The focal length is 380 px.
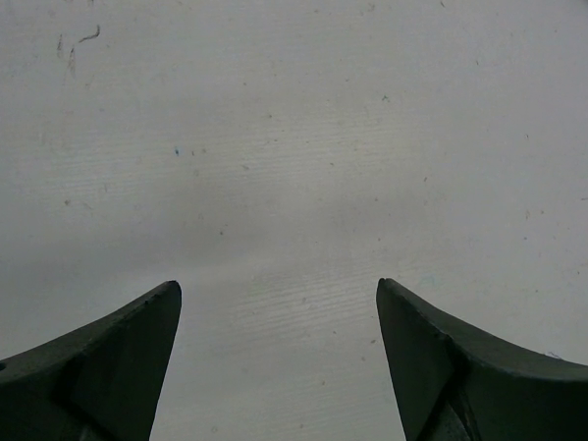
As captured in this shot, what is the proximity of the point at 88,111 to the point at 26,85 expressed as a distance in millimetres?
39

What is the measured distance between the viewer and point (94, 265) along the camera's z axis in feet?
0.838

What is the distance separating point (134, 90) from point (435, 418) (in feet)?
0.832

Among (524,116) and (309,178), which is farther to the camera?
(524,116)

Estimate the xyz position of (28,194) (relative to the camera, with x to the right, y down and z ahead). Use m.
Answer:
(-0.170, -0.016, 0.246)

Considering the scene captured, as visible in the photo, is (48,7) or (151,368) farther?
(48,7)

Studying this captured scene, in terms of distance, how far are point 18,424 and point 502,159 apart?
1.122 feet

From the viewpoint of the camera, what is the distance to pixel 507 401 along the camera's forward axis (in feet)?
0.192

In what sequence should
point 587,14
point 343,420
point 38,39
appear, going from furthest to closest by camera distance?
point 587,14 → point 343,420 → point 38,39

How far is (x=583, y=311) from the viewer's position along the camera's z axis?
33.8 centimetres

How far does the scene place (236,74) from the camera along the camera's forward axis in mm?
267

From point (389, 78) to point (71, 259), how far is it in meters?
0.259

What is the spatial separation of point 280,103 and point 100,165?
0.422 ft

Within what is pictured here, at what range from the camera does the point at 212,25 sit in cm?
26.2

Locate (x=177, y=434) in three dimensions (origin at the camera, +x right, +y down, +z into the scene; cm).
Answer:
(-8.3, 15.3, 27.2)

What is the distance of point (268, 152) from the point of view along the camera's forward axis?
0.274 meters

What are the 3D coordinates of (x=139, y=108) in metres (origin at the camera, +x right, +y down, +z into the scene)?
(-0.103, -0.075, 0.256)

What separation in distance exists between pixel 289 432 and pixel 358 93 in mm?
261

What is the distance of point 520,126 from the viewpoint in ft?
1.030

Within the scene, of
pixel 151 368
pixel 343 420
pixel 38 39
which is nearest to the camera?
pixel 151 368

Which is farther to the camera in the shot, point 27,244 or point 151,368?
point 27,244

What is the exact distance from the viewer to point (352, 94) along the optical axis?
0.932 ft

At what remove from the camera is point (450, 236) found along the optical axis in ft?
1.005
